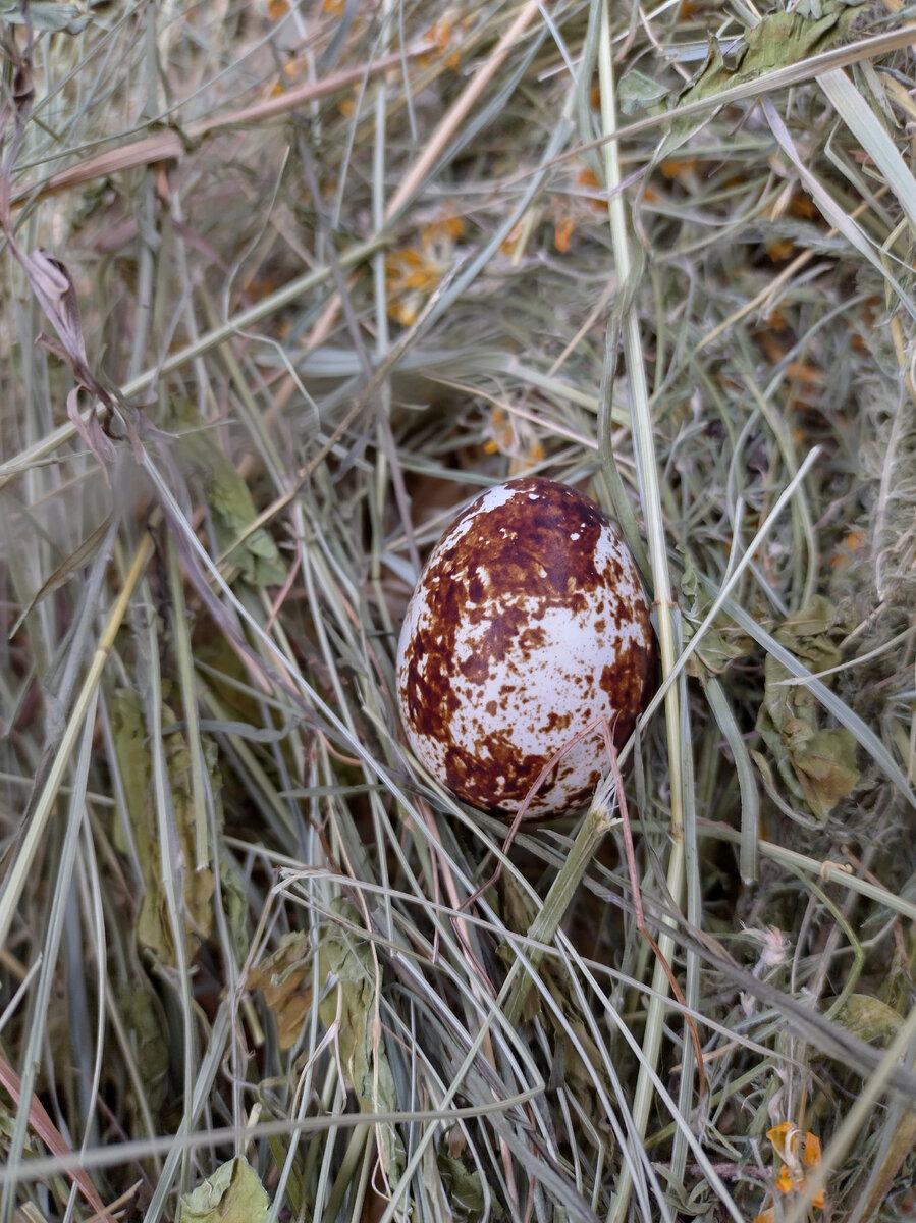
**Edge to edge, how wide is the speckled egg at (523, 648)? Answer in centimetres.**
3.7 cm

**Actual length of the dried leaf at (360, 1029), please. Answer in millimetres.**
43 mm

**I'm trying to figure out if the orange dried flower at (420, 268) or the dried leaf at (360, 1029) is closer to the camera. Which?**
the dried leaf

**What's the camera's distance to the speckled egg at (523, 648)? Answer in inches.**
5.8 in

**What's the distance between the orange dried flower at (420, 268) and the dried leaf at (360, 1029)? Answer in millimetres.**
137 mm

